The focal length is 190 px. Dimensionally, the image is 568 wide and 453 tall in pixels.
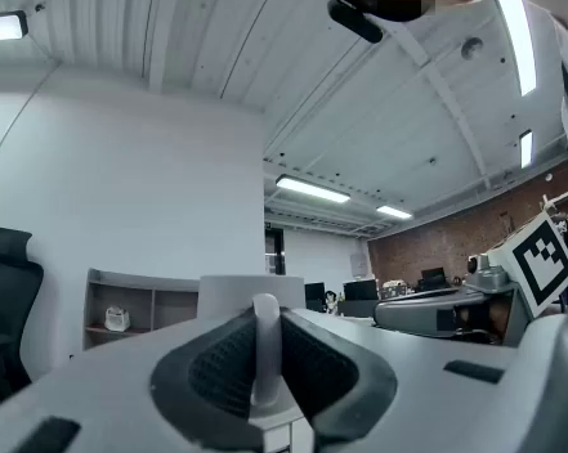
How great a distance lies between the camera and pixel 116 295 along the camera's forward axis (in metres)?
0.749

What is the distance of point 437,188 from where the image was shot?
3.455 metres

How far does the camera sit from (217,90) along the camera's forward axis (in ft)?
4.815

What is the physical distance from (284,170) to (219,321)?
2740 millimetres

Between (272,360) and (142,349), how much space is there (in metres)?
0.070

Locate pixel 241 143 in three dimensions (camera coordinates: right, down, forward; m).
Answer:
(-0.341, -0.679, 1.474)

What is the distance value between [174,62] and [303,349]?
1951 mm

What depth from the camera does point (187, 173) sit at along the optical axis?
1.155 m

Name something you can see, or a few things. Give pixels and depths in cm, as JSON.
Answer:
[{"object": "thin white handle", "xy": [265, 351], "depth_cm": 10.0}]

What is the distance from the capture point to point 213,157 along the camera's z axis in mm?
1293

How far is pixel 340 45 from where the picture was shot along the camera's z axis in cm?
115.2

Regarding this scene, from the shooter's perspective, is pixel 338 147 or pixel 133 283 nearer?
pixel 133 283

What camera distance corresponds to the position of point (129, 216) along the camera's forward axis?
89.1cm

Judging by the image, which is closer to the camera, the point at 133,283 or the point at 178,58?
the point at 133,283

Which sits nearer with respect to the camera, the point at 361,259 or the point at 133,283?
the point at 133,283

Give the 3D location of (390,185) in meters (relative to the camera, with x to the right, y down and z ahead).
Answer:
(1.970, -0.720, 3.327)

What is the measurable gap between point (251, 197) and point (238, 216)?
0.190 metres

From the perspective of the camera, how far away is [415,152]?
2428mm
